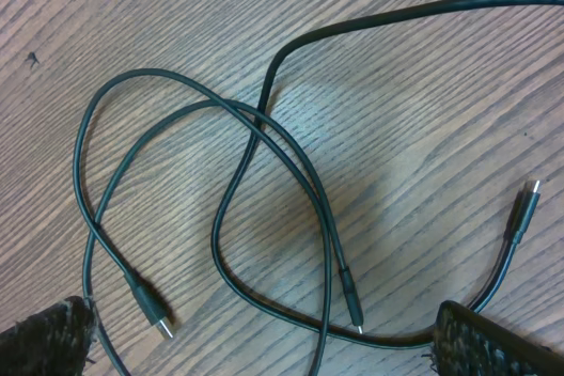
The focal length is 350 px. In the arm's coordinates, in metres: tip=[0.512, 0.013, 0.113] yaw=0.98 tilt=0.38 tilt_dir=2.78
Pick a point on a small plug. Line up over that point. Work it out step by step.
Small plug: pixel (346, 276)
Going straight down, the gripper lands at: (286, 237)
Offset right in the image ≈ 0.036 m
Offset up in the image ≈ -0.021 m
Image right, in the arm's axes = (cos(yaw), sin(yaw)) = (cos(0.98), sin(0.98)) = (0.557, 0.830)
Image up, in the arm's axes = (-sin(yaw), cos(yaw)) = (-0.830, 0.557)
Move = offset right · image right + offset up · image up = 0.036 · (0.557, 0.830) + (-0.021) · (-0.830, 0.557) = (0.037, 0.018) m
Target = tip + move = (0.512, 0.013) + (0.037, 0.018) = (0.549, 0.031) m
Length of the move = √(0.037² + 0.018²) = 0.041 m
Lined up to begin with (within 0.02 m)? 0.041 ≥ 0.02, so no
